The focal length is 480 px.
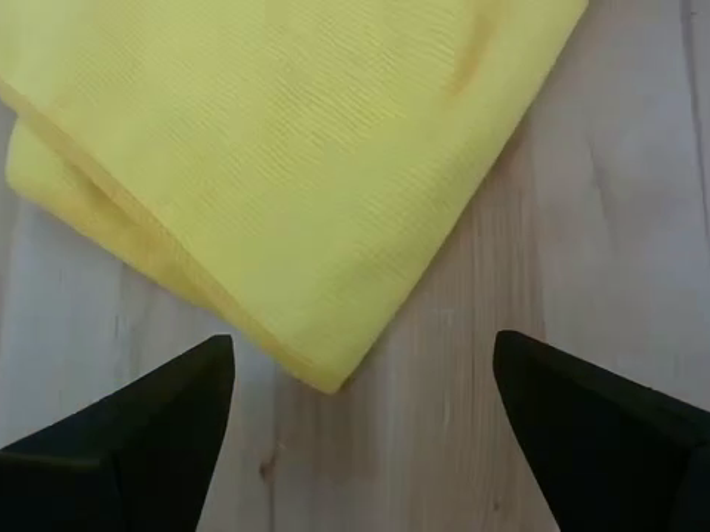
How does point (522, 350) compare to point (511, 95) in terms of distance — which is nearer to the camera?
point (522, 350)

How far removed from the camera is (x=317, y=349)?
12.8cm

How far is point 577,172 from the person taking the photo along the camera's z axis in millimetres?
143

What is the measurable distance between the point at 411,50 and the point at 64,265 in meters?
0.132

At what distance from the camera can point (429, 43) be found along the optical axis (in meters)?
0.142

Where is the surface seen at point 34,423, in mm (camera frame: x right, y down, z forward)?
(-104, 51, 146)

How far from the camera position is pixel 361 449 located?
135 mm

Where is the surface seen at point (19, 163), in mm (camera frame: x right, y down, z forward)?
(-110, -34, 148)

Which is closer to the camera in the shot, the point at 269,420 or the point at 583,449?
the point at 583,449

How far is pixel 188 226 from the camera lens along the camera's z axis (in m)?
0.134

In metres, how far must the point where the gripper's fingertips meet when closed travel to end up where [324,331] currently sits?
0.021

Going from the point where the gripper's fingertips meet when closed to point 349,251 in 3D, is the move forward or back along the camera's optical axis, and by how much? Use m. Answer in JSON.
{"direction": "forward", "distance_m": 0.020}

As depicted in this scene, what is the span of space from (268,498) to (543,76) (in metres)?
0.145

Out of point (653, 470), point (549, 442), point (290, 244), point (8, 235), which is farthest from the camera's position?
point (8, 235)

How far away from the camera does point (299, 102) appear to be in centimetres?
14.1

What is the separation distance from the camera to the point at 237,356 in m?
0.143

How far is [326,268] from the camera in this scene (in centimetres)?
13.0

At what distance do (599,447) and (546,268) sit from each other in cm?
7.2

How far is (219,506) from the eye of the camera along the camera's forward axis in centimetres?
13.5

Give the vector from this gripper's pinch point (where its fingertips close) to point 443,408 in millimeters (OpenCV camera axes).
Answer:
(23, 19, 25)

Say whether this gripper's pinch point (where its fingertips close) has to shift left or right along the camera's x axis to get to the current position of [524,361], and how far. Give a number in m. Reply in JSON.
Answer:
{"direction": "right", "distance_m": 0.031}

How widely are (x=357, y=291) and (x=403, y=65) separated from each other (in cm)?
6.8

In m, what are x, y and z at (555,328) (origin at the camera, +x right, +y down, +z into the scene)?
(0.055, 0.017, 0.136)

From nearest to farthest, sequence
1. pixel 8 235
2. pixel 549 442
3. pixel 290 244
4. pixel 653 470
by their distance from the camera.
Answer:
pixel 653 470 < pixel 549 442 < pixel 290 244 < pixel 8 235

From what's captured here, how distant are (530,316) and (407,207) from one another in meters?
0.046

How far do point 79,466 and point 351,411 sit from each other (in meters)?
0.095

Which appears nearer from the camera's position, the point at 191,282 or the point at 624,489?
the point at 624,489
